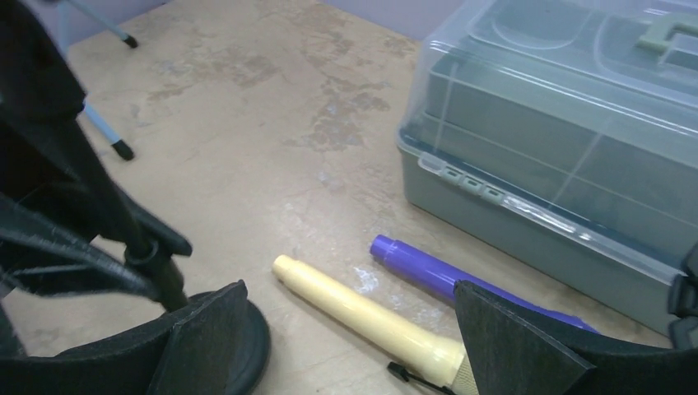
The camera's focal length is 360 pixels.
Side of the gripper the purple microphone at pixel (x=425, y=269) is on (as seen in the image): right
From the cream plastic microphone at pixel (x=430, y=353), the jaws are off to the left as seen in the photo.
